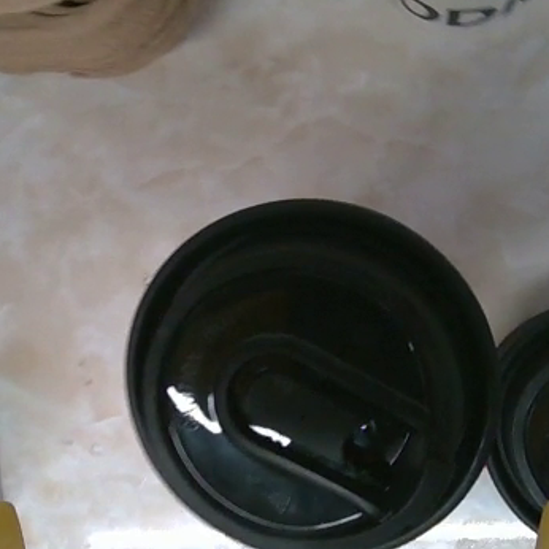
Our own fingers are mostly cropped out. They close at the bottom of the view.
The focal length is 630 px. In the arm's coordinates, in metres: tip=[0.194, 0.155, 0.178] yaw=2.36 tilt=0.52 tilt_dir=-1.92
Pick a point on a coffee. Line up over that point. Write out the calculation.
Coffee: pixel (308, 378)
Where the gripper would land: (324, 463)
Error right in the picture ≈ -0.004 m
Error up in the picture ≈ 0.018 m
Picture right, in the arm's axes = (cos(yaw), sin(yaw)) = (cos(2.36), sin(2.36)) = (-0.710, 0.704)
Picture up, in the arm's axes = (-sin(yaw), cos(yaw)) = (-0.704, -0.710)
Move = error right × picture right + error up × picture up = -0.004 × (-0.710, 0.704) + 0.018 × (-0.704, -0.710) = (-0.010, -0.016) m
Target = tip + move = (0.194, 0.155) + (-0.010, -0.016) = (0.184, 0.139) m
Distance to move = √((-0.010)² + (-0.016)²) = 0.019 m
Already lined up (within 0.02 m)? 0.019 < 0.02, so yes
